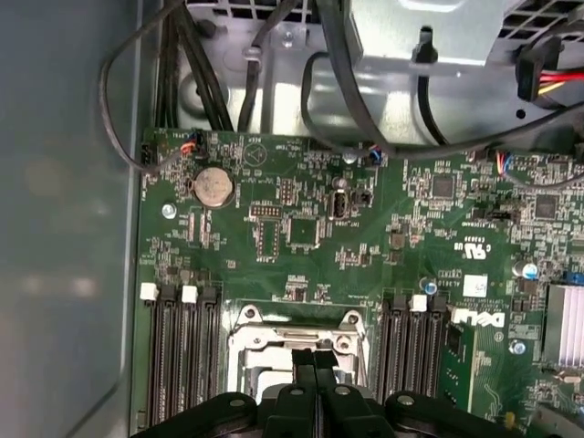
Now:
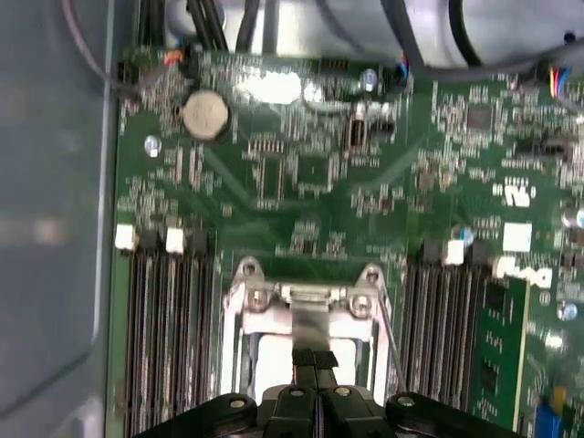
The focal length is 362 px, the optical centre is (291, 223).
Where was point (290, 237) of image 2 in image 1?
[284, 287]
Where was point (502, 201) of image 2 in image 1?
[462, 255]
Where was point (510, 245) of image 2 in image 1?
[469, 293]
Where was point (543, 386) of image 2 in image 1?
[498, 411]
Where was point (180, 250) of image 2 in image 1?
[193, 301]
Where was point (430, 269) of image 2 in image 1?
[400, 315]
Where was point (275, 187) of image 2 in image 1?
[271, 245]
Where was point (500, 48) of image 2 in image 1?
[462, 124]
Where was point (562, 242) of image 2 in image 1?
[513, 290]
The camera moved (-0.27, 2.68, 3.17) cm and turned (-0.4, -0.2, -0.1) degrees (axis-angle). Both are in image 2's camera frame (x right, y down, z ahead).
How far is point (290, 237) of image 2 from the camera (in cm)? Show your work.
Same point in image 1: (284, 287)
Lens distortion: small
With the camera's turn undone = (284, 287) rotated by (0.4, 0.2, 0.1) degrees = (285, 284)
Disparity in y = 284 - 237 = 47 px
Pixels from centre = 284 - 223 = 61 px
Depth = (focal length * move down - pixels from centre * move ahead) / disparity = (362 * 2.68 - 61 * 3.17) / 47 = (970.16 - 193.37) / 47 = 776.79 / 47 = 16.5 cm
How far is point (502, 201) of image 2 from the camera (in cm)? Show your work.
Same point in image 1: (462, 255)
Lens distortion: small
With the camera's turn undone = (462, 255) rotated by (0.4, 0.2, 0.1) degrees = (463, 253)
Disparity in y = 253 - 201 = 52 px
Pixels from centre = 253 - 223 = 30 px
Depth = (focal length * move down - pixels from centre * move ahead) / disparity = (362 * 2.68 - 30 * 3.17) / 52 = (970.16 - 95.1) / 52 = 875.06 / 52 = 16.8 cm
